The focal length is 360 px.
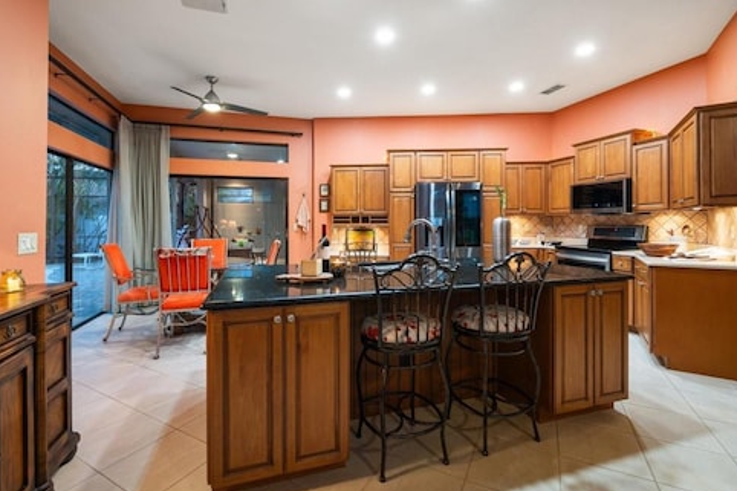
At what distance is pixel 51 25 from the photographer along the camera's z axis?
10.0 feet

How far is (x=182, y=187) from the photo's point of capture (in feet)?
18.3

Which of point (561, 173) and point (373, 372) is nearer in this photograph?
point (373, 372)

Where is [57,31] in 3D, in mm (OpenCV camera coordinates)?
(-2876, -1988, 3154)

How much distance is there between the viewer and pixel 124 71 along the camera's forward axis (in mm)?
4004

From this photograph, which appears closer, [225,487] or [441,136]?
[225,487]

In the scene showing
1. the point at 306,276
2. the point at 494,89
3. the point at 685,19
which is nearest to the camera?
the point at 306,276

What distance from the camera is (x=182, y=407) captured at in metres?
2.49

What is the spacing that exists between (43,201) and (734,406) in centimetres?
467

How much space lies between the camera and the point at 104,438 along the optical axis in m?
2.13

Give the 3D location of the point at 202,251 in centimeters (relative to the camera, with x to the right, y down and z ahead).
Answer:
(-168, 5, 358)

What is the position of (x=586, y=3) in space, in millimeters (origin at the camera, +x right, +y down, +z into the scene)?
(1757, -1958, 2778)

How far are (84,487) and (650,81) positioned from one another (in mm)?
6242

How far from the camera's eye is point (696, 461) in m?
1.92

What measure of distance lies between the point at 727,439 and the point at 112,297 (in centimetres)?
628

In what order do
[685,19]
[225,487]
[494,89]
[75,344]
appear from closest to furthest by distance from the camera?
[225,487] → [685,19] → [75,344] → [494,89]

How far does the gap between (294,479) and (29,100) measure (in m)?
2.52

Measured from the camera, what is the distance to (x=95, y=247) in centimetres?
487

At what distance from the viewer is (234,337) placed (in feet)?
5.14

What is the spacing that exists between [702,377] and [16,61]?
16.9ft

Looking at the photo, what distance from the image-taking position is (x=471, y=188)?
5104 mm

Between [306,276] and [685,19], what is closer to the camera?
[306,276]

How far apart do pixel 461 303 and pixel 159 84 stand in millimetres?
4563
